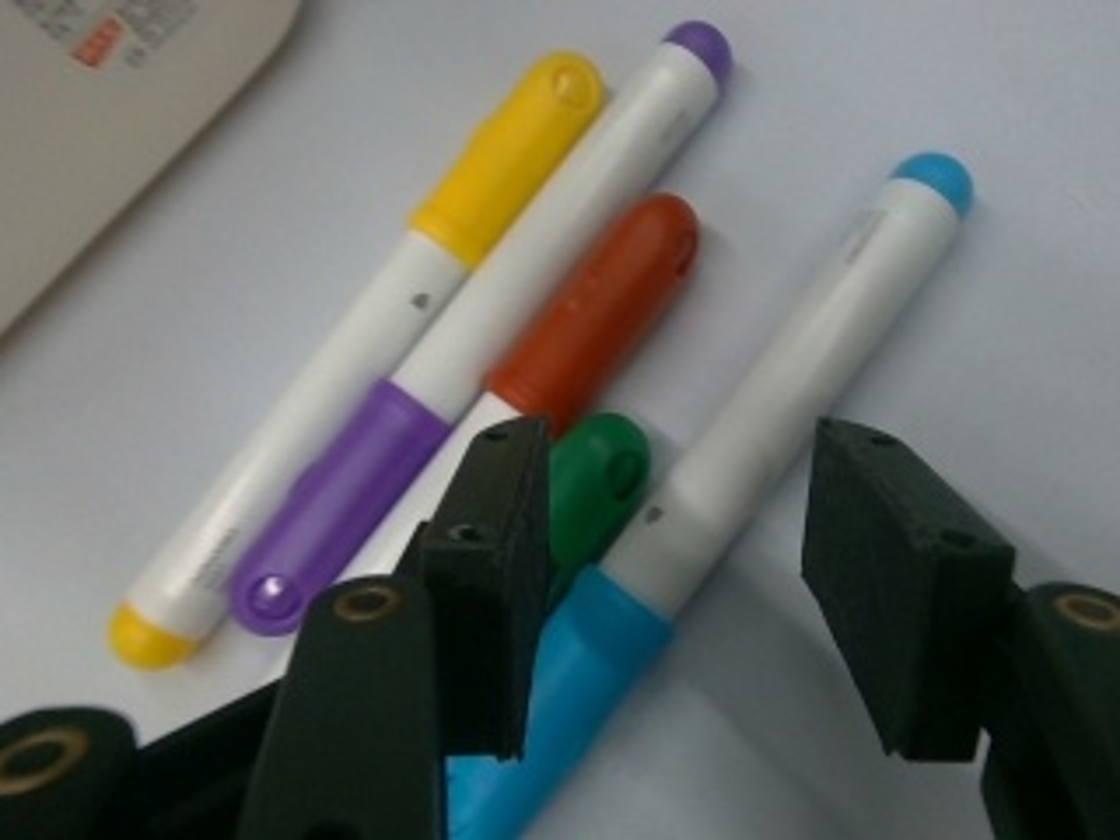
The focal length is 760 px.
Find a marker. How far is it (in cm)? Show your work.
Position in the image: (169, 614)
Edges: (129, 664), (583, 59)
Size in pixels = √((583 - 129)² + (664 - 59)²) = 756 px
Actual size ≈ 13.5 cm
Distance from the camera = focal length × actual size / size in pixels = 760 × 13.5 / 756 = 13.6 cm
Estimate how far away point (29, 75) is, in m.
0.130
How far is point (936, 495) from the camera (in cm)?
7.6
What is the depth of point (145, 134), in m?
0.153
